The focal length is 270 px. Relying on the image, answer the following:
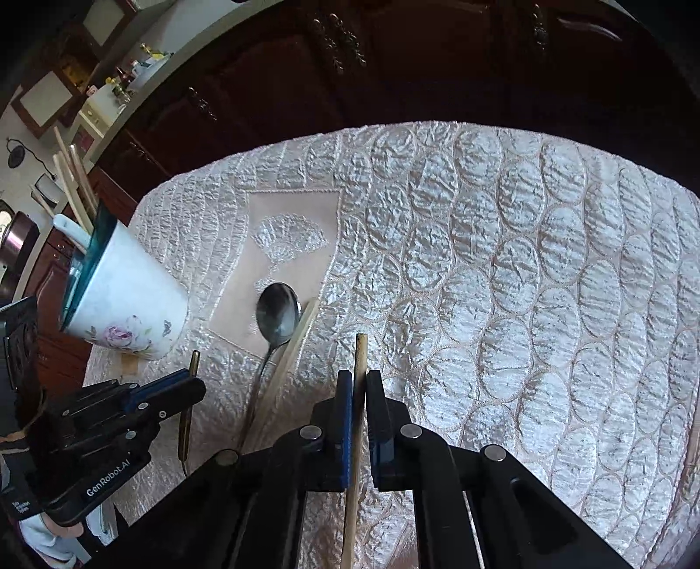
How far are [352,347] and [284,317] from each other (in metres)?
0.048

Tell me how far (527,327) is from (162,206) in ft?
1.410

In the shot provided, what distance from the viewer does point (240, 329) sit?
0.638 feet

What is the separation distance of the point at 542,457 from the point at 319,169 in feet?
0.765

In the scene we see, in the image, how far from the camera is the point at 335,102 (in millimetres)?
505

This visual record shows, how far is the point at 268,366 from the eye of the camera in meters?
0.175

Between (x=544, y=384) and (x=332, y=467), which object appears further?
(x=544, y=384)

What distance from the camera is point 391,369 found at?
0.479 ft

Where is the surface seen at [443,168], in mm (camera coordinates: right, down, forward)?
(55, -88, 142)

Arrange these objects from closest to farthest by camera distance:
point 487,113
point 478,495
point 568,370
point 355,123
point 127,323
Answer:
point 478,495, point 568,370, point 127,323, point 487,113, point 355,123

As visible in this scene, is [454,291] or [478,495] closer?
[478,495]

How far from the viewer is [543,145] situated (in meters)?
0.112

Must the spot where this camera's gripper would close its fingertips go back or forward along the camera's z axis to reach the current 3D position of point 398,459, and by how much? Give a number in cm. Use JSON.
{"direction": "back", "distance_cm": 6.1}

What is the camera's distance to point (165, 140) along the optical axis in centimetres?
61.5

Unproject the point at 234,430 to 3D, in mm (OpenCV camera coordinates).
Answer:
(-83, 83, 161)

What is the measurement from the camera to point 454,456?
2.64 inches

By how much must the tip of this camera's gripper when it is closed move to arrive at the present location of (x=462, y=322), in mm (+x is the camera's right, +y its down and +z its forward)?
(59, -30, 12)

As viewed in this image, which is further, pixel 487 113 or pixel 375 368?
pixel 487 113

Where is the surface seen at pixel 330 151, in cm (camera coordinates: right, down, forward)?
(-1.8, -11.9, 17.5)

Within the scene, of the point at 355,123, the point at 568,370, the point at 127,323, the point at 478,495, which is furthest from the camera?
the point at 355,123

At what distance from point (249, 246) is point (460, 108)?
573 millimetres

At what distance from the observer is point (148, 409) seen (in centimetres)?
11.6

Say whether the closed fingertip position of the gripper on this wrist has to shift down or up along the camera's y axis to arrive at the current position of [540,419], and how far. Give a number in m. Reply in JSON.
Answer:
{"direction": "down", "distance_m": 0.020}

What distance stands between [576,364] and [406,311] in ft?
0.349

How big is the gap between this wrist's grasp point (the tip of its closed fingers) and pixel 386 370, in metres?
0.025

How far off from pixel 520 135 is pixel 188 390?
0.272 metres

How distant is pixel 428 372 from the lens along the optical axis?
138 millimetres
